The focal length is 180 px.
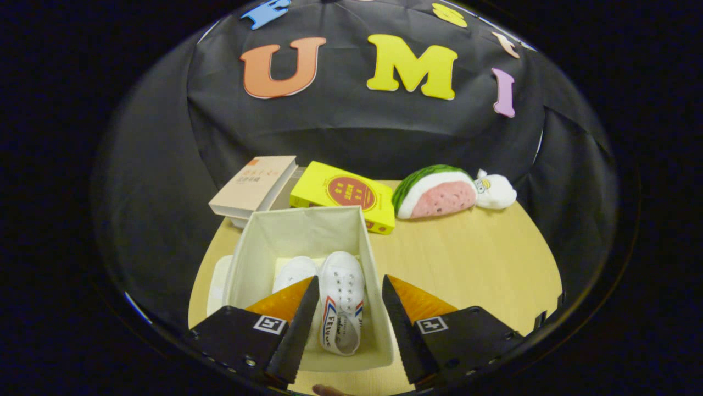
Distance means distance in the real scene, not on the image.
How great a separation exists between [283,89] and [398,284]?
2.212ft

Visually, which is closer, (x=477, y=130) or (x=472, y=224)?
(x=472, y=224)

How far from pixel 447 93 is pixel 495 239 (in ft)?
1.970

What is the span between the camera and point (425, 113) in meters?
0.539

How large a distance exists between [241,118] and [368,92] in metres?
0.480

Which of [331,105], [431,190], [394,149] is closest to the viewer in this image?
[431,190]

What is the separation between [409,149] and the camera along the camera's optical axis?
0.644 m

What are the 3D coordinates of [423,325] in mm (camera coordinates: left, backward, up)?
(-34, -63, -71)

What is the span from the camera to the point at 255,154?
23.83 inches

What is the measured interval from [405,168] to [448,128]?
0.888ft

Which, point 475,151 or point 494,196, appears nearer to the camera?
point 494,196

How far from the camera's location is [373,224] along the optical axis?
0.381m

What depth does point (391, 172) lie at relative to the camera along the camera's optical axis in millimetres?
716

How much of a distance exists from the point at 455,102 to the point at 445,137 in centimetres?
18.4

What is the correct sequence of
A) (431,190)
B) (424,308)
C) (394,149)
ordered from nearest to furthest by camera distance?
(424,308) < (431,190) < (394,149)

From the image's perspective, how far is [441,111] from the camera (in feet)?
1.744

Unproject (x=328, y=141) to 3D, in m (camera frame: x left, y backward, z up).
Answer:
(0.102, -0.606, 0.255)

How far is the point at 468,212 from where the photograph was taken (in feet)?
1.494

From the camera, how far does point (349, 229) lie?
0.282 m

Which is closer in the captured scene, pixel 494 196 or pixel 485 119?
pixel 494 196

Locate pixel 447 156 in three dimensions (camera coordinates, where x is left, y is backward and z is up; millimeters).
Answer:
(-392, -669, 226)

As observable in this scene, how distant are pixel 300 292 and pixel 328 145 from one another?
59.9cm

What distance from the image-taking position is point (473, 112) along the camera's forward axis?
1.697 ft
